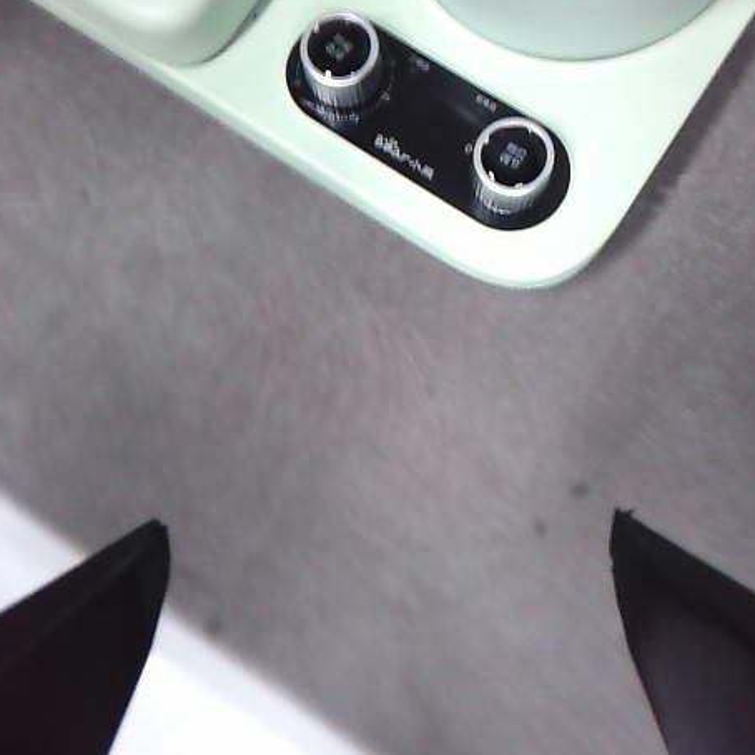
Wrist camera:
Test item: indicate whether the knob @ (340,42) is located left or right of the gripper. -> left
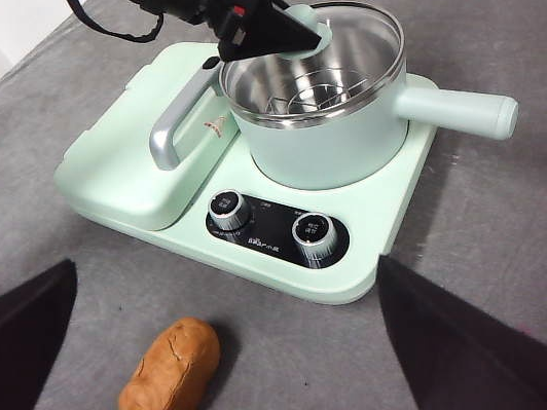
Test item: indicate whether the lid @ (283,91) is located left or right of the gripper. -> right
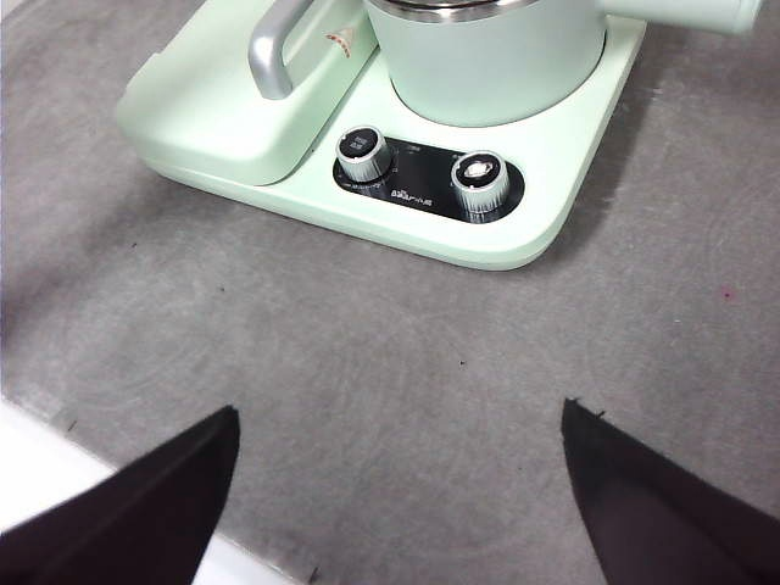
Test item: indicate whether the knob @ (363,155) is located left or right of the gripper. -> left
